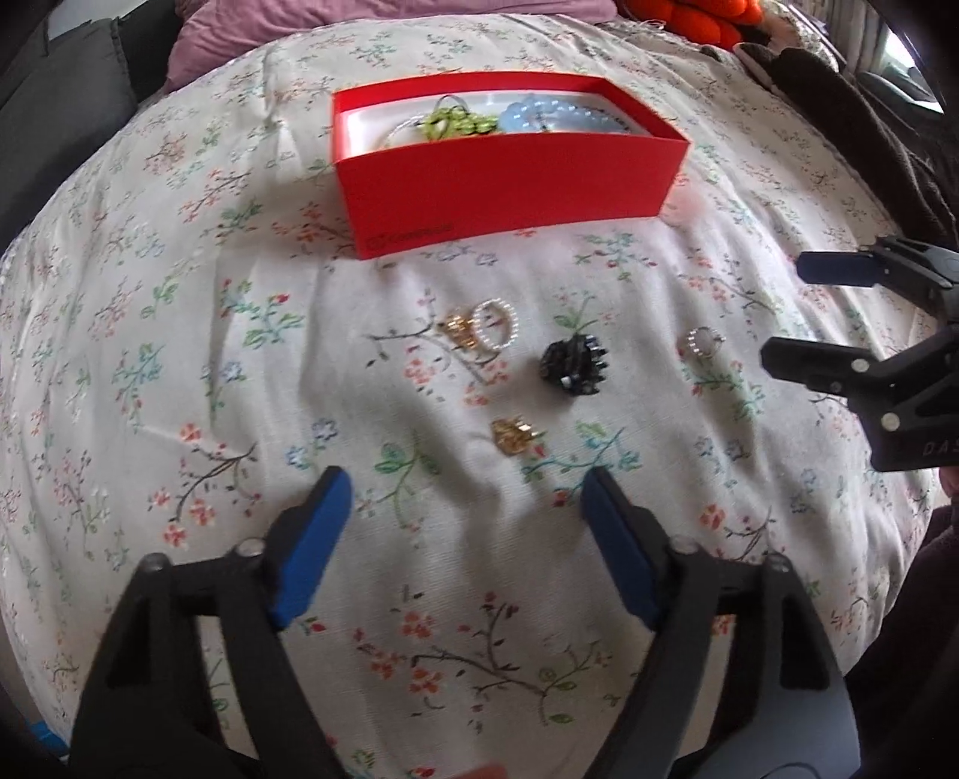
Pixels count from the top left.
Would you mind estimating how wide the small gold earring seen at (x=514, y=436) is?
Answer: 0.013 m.
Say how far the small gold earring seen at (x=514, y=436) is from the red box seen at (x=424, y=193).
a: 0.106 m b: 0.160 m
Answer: a
